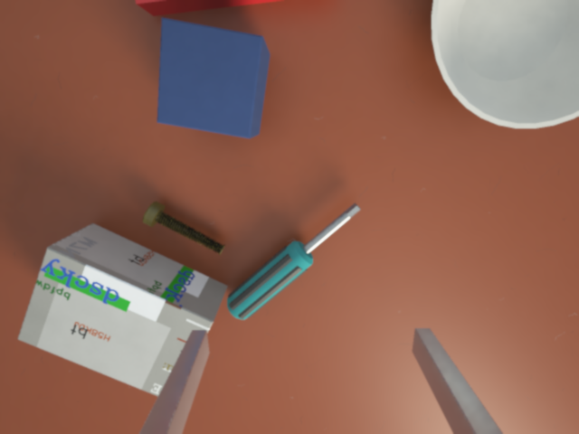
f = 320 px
Find the gripper displacement, left-right and up-down in the camera view, that aligns it with the bolt near column 178, row 226.
3.7 in to the left and 0.3 in up should do it.
how do i move the hand so it points straight at the bowl near column 510, row 58, left/right and up/down
Just 5.5 in to the right and 5.0 in up.
pointing at the block near column 212, row 79: required horizontal and vertical move
Needs 2.0 in to the left and 4.3 in up to point at the block near column 212, row 79.
pointing at the point at column 133, row 12: required horizontal and vertical move
The move is 4.5 in to the left and 6.1 in up.
how much further forward from the gripper tips to the point at column 566, row 155
Approximately 5.1 in.
Where do I need to move, side to side and up and down, to be pointing at the point at column 566, row 155?
Jog 7.7 in to the right and 2.4 in up.
How far apart sideways are the gripper tips and the box near column 118, row 306, and in what direction?
About 5.1 in to the left.
